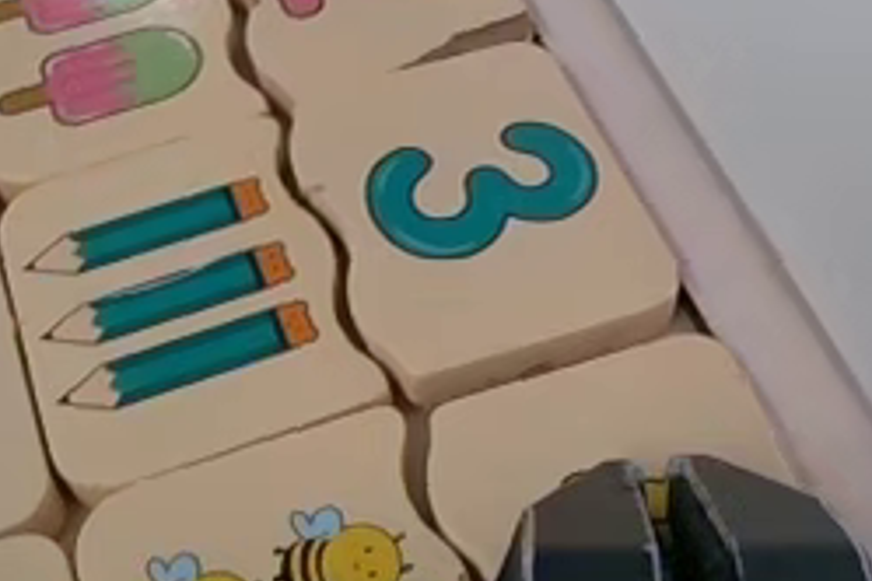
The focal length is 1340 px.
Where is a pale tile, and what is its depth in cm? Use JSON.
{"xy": [576, 421], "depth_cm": 11.0}
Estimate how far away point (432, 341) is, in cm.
11.5
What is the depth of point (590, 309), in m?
0.116
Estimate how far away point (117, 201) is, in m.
0.125
